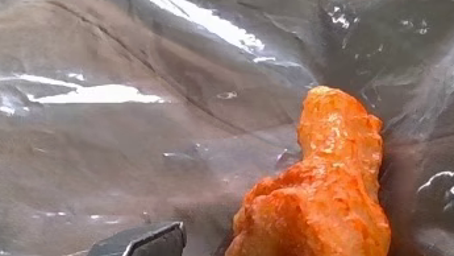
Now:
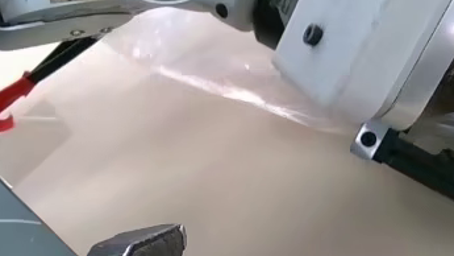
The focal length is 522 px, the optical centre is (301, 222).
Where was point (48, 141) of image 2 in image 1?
out of view
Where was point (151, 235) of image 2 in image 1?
on the gripper
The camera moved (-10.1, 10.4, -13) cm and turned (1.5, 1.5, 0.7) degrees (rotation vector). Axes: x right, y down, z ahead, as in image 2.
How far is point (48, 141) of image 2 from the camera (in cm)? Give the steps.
Match in image 1: out of view, so can't triangulate
Depth ≈ 28.6 cm
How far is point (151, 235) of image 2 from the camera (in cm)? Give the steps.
Match in image 1: it moves with the camera, so can't triangulate
Depth ≈ 8.6 cm
